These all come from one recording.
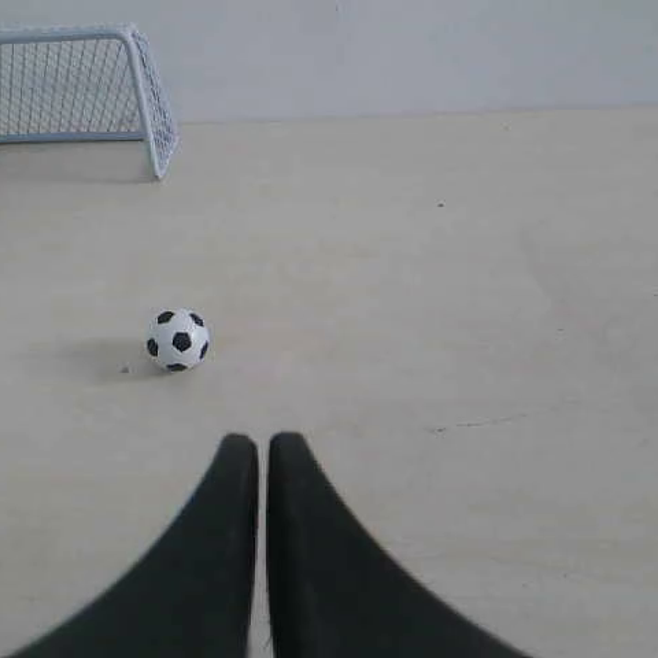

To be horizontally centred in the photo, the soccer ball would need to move right.
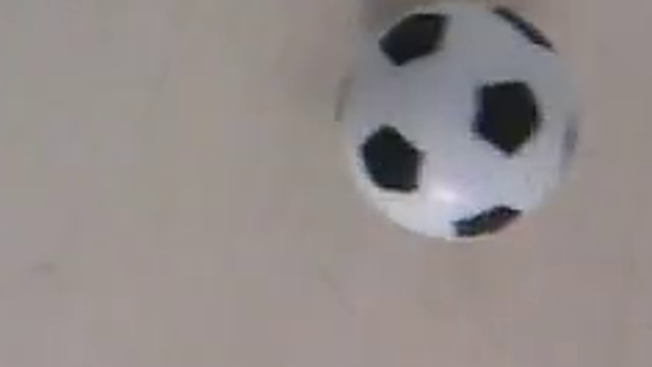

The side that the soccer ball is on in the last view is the right.
